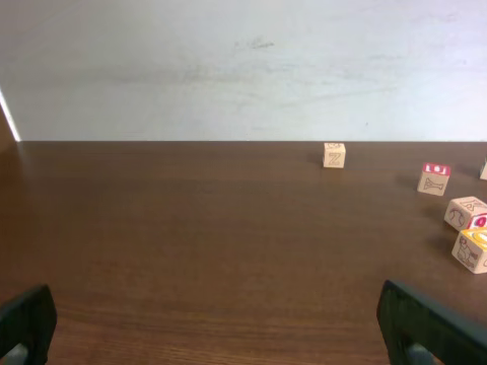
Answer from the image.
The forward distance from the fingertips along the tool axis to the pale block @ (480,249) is 17.3 cm.
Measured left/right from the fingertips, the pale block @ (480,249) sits 24.2 cm to the right.
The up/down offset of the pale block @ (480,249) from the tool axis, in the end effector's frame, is 11.6 cm down.
